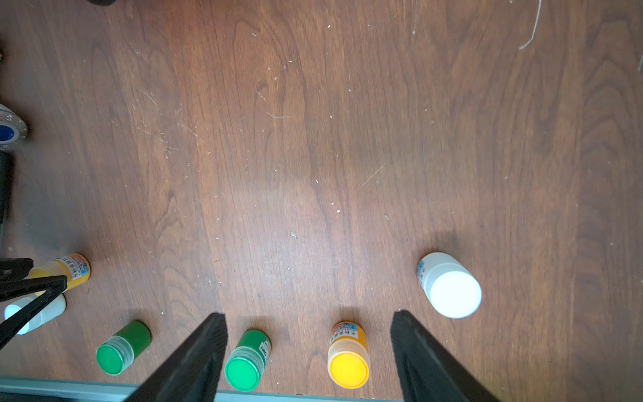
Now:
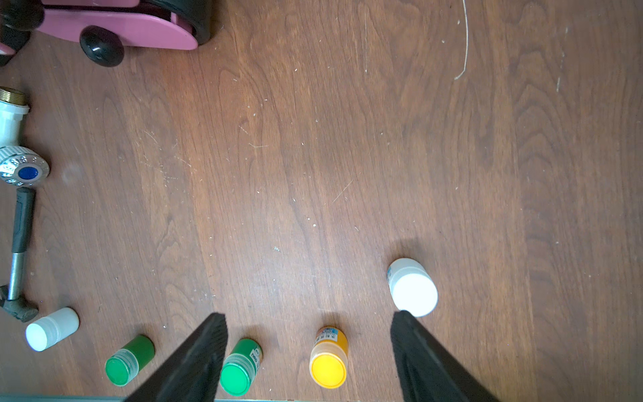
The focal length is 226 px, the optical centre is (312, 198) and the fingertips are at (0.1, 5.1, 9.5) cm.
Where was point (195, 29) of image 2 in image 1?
out of view
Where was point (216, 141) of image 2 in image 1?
[228, 108]
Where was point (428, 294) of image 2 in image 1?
[472, 294]
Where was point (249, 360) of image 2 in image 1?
[258, 354]
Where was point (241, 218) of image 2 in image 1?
[254, 198]
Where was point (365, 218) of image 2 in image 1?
[397, 206]
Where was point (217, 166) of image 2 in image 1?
[228, 137]
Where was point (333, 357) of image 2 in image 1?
[355, 356]
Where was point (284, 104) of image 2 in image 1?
[312, 67]
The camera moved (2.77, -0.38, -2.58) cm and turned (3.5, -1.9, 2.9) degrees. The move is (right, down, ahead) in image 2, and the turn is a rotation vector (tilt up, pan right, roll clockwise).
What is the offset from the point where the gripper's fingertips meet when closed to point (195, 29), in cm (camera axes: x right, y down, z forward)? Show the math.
Match in image 1: out of view, so can't triangulate
Estimated depth ≈ 19.6 cm
Right of the camera ≈ -10.2 cm
Down from the camera ≈ -13.6 cm
Offset = (right, down, depth) − fingertips = (-10.2, -13.6, 19.6) − (0.1, 5.1, 9.5) = (-10.3, -18.7, 10.1) cm
If I closed now, would that point be between the fingertips? no
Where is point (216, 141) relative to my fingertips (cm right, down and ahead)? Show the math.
Match in image 1: (228, 108)
Lens distortion: small
Corrected for the turn = (228, 108) rotated by (-3.5, 1.9, -2.9) degrees = (234, 129)
Parallax in x = 234 − 216 = 18 px
Pixels from centre = 234 − 312 = -78 px
Depth = (focal length × move right − pixels from centre × move ahead) / parallax = (226 × 2.77 − (-78) × (-2.58)) / 18 = (626.02 − 201.24) / 18 = 424.78 / 18 = 23.6 cm
Right of the camera ≈ -10.1 cm
Down from the camera ≈ -5.5 cm
Offset = (right, down, depth) − fingertips = (-10.1, -5.5, 23.6) − (0.1, 5.1, 9.5) = (-10.2, -10.6, 14.1) cm
If I closed now, would that point be between the fingertips? no
